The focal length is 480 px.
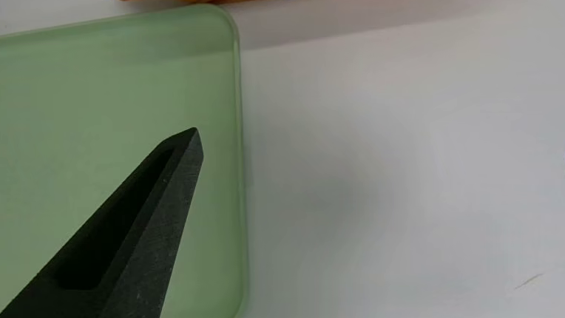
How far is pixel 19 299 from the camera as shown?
7.5cm

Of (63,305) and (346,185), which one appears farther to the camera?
(346,185)

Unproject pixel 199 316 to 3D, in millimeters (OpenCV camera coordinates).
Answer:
(-60, 117, 365)

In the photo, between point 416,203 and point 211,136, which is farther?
point 211,136

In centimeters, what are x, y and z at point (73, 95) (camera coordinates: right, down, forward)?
(-17.8, -5.5, 43.8)

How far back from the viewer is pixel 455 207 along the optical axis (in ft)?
1.101

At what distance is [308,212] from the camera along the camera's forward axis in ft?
1.192

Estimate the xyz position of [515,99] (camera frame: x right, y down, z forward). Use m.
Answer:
(0.175, -0.045, 0.343)

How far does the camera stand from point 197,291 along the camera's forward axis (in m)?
0.370

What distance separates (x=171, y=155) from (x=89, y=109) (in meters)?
0.352

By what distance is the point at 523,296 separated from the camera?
12.19 inches

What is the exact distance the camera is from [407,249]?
1.107ft

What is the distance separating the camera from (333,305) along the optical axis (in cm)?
34.2

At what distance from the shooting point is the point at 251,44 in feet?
1.345

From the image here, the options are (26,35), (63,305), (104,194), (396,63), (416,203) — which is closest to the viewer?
(63,305)

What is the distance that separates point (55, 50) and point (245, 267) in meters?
0.265

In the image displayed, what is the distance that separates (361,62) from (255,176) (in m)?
0.124

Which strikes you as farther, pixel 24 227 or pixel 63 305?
pixel 24 227

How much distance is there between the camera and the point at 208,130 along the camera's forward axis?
39.9 cm

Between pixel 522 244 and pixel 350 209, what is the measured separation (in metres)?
0.124

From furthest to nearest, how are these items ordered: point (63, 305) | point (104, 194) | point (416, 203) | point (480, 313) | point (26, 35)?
point (26, 35), point (104, 194), point (416, 203), point (480, 313), point (63, 305)

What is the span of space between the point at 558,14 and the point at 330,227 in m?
0.242
